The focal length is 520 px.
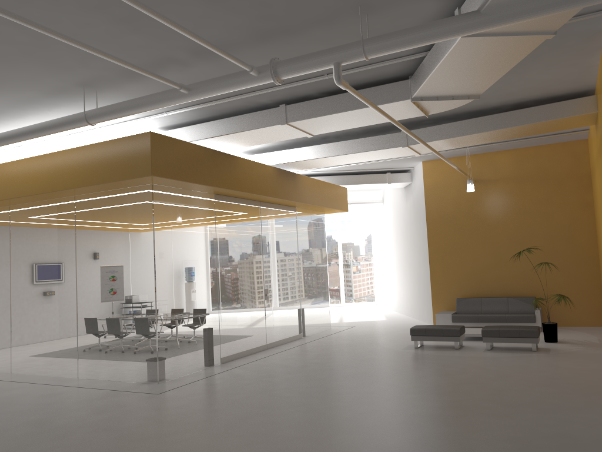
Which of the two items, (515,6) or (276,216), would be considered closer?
(515,6)

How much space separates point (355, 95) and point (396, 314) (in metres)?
12.6

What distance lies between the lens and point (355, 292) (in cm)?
2214

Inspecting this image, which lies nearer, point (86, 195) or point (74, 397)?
point (74, 397)

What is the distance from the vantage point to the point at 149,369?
854 centimetres

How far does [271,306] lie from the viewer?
11.8 metres

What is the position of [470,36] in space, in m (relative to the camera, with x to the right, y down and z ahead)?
(1.78, -1.98, 5.47)

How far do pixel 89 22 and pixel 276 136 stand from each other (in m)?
4.14

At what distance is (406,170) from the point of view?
15.7m

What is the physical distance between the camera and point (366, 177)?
50.9 ft

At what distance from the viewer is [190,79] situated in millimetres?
7377

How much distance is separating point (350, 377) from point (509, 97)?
5.47 meters

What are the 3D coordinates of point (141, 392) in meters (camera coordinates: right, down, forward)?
(-2.43, 2.53, 7.95)

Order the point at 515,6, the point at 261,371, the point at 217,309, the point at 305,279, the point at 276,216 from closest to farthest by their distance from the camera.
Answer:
the point at 515,6
the point at 261,371
the point at 217,309
the point at 276,216
the point at 305,279

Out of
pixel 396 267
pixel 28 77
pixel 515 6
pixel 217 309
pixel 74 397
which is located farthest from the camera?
pixel 396 267

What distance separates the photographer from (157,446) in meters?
5.42

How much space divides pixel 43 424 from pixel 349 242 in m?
16.8

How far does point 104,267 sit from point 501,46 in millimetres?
7106

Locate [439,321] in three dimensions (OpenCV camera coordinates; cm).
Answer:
(346, 238, 1301)

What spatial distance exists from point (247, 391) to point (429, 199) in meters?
8.53

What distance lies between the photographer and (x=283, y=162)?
37.5 ft

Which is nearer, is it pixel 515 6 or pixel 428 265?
pixel 515 6

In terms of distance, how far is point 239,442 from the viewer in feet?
17.7
